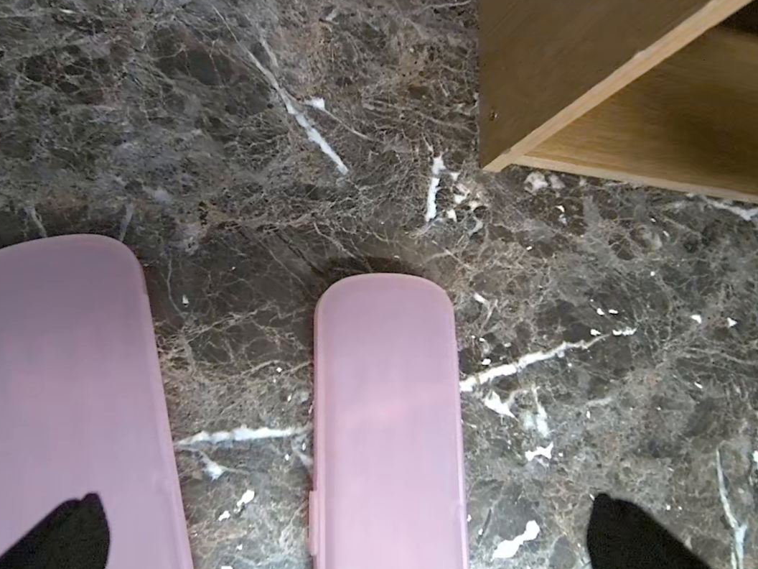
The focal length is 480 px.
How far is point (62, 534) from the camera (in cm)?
8.1
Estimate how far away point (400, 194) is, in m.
0.281
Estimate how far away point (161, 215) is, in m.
0.247
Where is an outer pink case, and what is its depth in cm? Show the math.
Position in the image: (390, 538)
Edges: (314, 485), (463, 481)
Span in the image = √((463 − 314)² + (485 − 481)²) = 149 px
Real span ≈ 7.3 cm
Distance = focal length × real span / span in the image = 480 × 7.3 / 149 = 23.5 cm
